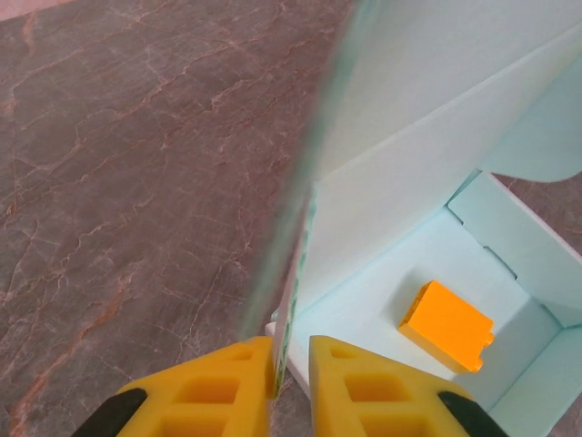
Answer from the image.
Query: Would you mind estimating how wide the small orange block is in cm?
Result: 4.2 cm
